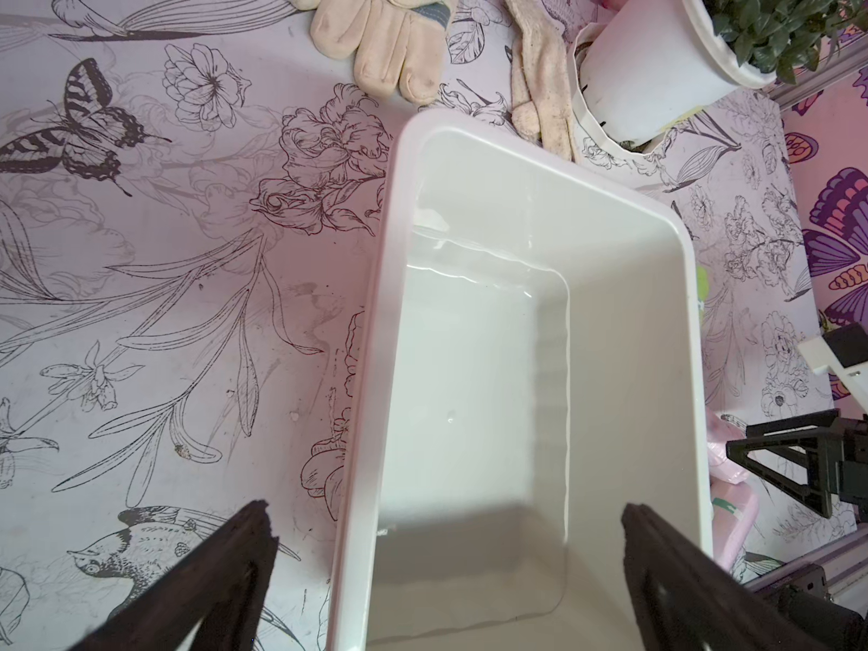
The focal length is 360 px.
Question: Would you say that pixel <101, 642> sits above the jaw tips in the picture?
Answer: no

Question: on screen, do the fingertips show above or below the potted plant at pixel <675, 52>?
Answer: below

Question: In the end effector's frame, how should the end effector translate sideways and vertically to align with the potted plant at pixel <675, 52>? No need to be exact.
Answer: 20 centimeters right and 14 centimeters up

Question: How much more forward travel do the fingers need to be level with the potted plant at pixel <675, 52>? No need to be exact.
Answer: 33 centimeters

